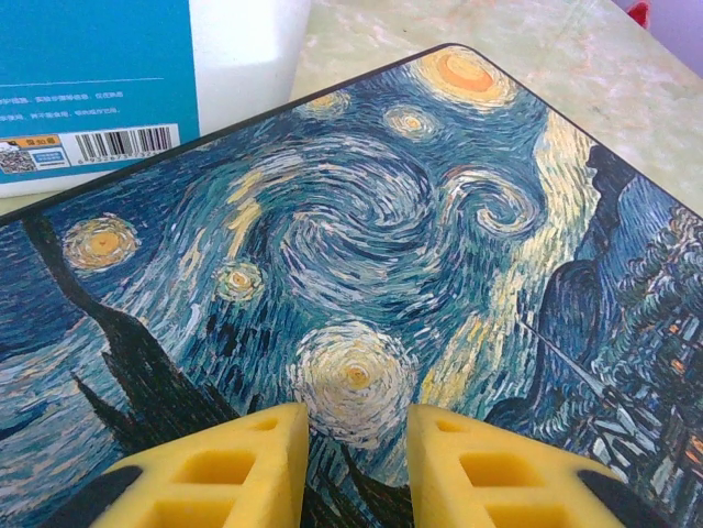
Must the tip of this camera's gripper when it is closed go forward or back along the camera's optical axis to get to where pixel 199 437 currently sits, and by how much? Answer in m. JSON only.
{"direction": "back", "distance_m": 0.021}

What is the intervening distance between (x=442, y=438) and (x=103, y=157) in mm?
196

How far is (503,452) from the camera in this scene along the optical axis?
2.81 inches

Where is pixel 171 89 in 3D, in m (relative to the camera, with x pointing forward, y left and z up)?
(0.181, 0.076, 0.073)

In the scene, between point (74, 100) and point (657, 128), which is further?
point (657, 128)

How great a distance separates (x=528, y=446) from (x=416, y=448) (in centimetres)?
2.2

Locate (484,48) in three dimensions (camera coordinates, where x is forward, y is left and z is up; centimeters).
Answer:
(37.0, -11.5, 18.5)

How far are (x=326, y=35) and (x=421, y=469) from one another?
32.6cm

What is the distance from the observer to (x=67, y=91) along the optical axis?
0.16 meters

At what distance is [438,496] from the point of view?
6.6 centimetres

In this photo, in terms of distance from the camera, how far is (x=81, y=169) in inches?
7.87

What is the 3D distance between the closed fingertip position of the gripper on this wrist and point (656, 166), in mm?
350

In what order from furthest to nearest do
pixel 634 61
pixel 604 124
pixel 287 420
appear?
pixel 634 61 → pixel 604 124 → pixel 287 420

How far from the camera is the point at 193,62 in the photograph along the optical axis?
0.17m

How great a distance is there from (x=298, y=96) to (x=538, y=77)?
0.712ft

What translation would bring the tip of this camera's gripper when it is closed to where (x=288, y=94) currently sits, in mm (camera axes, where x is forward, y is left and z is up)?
(119, 32, 114)

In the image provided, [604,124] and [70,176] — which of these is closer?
[70,176]

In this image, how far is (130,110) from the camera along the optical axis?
18.2 centimetres

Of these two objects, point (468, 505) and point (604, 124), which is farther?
point (604, 124)

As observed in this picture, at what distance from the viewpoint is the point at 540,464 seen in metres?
0.07

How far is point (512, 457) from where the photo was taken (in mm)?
71

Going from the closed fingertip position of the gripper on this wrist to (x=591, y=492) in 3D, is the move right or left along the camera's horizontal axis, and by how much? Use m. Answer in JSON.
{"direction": "right", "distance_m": 0.032}

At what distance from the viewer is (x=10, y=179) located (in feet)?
0.62

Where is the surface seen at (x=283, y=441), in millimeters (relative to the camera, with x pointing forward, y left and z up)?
(73, 11, -30)

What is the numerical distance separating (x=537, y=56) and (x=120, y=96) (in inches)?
13.97

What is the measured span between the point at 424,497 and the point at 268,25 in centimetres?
17.5

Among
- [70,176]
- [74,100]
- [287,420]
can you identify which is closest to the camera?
[287,420]
